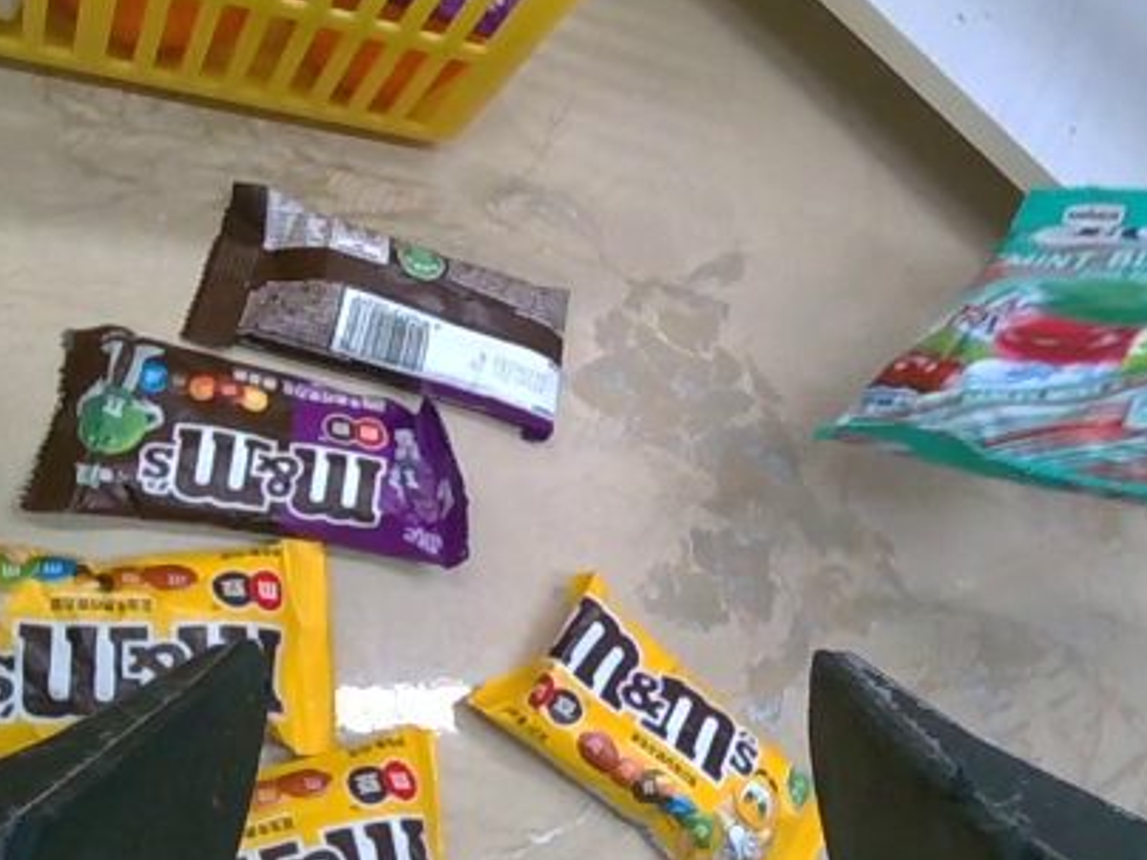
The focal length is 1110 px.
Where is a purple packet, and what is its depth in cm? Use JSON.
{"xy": [168, 435], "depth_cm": 32.4}
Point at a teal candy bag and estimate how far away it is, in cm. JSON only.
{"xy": [1102, 359], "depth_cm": 34.4}
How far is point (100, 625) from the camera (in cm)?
29.2
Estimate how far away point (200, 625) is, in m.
0.30
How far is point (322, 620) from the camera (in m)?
0.34
